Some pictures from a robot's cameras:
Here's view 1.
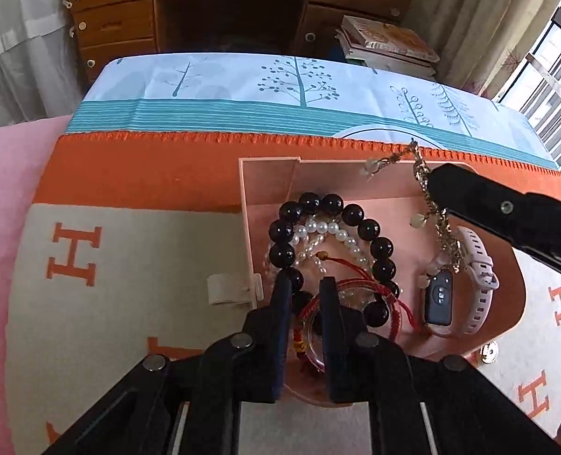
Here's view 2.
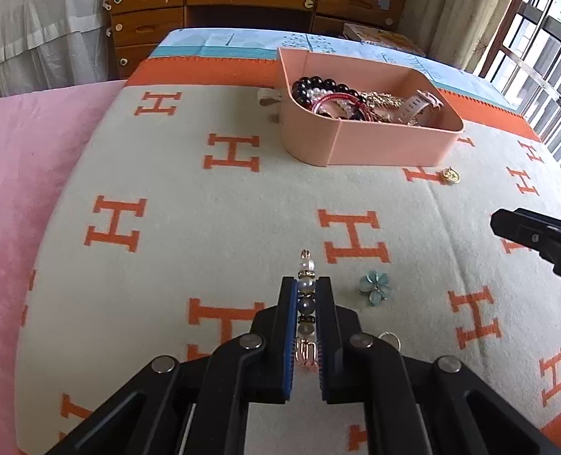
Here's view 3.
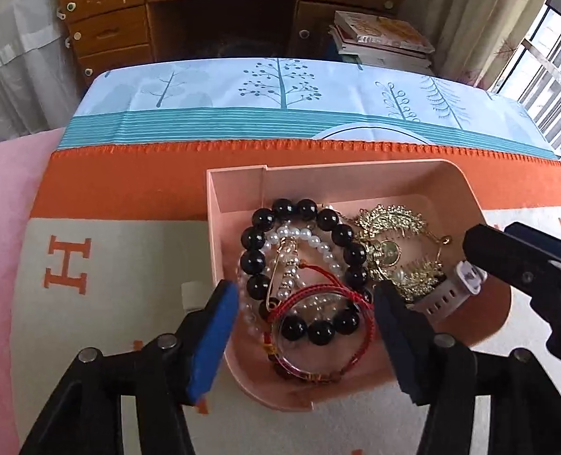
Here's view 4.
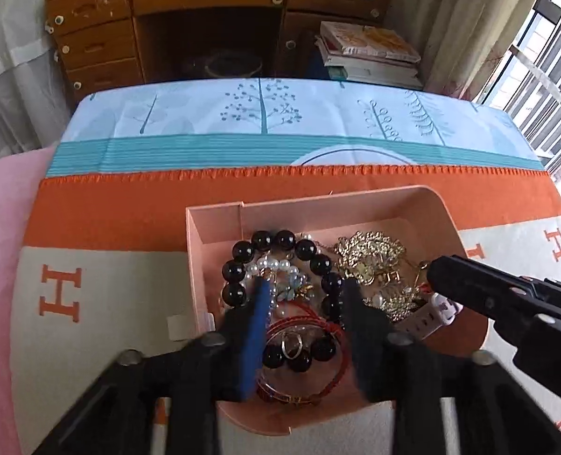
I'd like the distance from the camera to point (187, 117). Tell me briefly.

The z-distance from the camera to point (187, 117) is 272 millimeters.

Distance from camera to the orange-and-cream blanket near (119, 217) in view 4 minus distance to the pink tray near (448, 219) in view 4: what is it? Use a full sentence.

The orange-and-cream blanket near (119, 217) in view 4 is farther from the camera than the pink tray near (448, 219) in view 4 by 31 millimeters.

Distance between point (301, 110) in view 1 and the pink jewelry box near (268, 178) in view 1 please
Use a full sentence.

Measured in 3D, the distance from point (301, 110) in view 1 to the pink jewelry box near (268, 178) in view 1 is 120 millimeters.

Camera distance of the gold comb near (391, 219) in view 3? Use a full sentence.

The depth of the gold comb near (391, 219) in view 3 is 199 millimeters.

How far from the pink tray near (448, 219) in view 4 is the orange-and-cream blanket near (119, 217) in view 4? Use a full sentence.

Going straight from the orange-and-cream blanket near (119, 217) in view 4 to the pink tray near (448, 219) in view 4 covers 257 millimeters.

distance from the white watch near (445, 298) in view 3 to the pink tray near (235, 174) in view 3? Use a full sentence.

Measured point to point, the white watch near (445, 298) in view 3 and the pink tray near (235, 174) in view 3 are 138 millimeters apart.

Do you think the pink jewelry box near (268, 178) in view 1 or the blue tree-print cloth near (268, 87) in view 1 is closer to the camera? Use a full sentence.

Weighing the pink jewelry box near (268, 178) in view 1 against the blue tree-print cloth near (268, 87) in view 1 for camera distance, the nearer is the pink jewelry box.

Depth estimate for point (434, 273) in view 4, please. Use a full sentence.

Point (434, 273) in view 4 appears at a camera distance of 127 millimeters.

